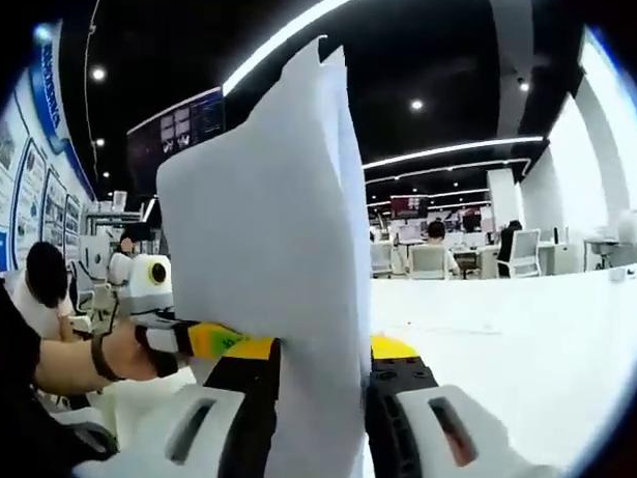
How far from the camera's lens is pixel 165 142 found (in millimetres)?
700

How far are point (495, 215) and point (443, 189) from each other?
5.673 ft

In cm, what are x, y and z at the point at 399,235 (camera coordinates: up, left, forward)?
(4.7, -119.1, 307.1)

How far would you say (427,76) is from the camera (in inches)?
73.53

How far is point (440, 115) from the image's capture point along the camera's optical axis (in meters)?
2.601

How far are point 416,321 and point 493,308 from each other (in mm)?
247

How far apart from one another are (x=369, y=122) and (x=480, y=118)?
1.921 metres

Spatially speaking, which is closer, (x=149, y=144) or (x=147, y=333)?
(x=147, y=333)

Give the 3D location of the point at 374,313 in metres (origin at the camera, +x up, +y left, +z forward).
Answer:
(-0.217, -0.162, 0.594)

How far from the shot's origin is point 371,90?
2331 millimetres

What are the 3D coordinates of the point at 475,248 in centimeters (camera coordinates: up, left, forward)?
(-12.4, -215.6, 242.7)

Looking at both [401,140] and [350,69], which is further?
[401,140]

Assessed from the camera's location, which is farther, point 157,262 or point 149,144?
point 149,144

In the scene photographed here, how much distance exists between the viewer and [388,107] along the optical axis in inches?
104.15

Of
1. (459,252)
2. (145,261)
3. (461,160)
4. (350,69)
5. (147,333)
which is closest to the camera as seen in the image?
(147,333)

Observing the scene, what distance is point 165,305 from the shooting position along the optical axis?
19.4 cm

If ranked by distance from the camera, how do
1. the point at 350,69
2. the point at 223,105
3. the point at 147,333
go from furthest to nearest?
the point at 350,69 → the point at 223,105 → the point at 147,333

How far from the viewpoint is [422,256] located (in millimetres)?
2188

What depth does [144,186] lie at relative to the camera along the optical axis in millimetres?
768

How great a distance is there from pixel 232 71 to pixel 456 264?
303.1 cm

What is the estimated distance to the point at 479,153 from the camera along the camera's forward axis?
3.596 meters

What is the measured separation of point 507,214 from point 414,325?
547.1 cm

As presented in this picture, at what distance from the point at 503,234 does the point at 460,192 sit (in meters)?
4.024
